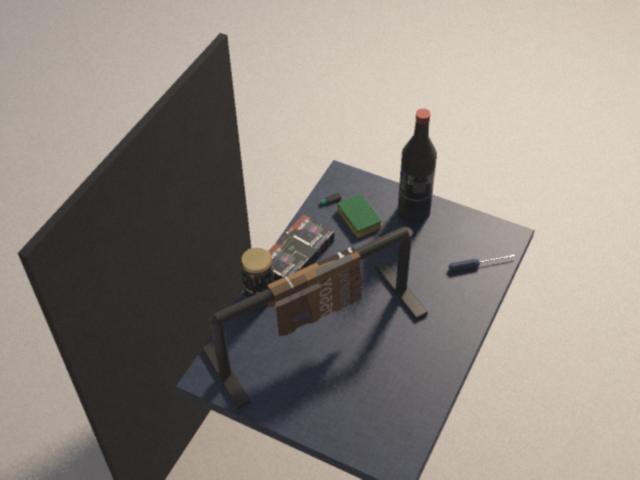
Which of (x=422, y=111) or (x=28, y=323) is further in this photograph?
(x=28, y=323)

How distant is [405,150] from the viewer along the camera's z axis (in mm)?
1954

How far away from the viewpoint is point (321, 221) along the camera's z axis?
2.10 metres

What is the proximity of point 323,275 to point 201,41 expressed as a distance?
2.52 meters

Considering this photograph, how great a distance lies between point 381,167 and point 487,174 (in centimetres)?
40.1

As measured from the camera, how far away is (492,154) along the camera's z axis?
3551mm

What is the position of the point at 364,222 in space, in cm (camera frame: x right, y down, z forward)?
(9.9, -3.9, 205.8)

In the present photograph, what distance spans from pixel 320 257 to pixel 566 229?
155.2 cm

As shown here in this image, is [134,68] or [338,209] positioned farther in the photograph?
[134,68]

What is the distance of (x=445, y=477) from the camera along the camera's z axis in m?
2.70

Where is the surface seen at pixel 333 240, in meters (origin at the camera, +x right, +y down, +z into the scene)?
(0.030, 0.001, 2.049)

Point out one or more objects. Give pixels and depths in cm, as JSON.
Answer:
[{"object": "can", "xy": [256, 271], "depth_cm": 185.4}, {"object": "bottle", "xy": [417, 172], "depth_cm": 196.0}]

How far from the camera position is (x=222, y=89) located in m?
2.17

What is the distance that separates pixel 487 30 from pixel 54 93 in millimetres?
1876

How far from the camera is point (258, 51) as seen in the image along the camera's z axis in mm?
3973

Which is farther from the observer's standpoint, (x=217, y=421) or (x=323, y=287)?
(x=217, y=421)

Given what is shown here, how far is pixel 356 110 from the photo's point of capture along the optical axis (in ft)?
12.21

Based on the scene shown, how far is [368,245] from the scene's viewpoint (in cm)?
178.0
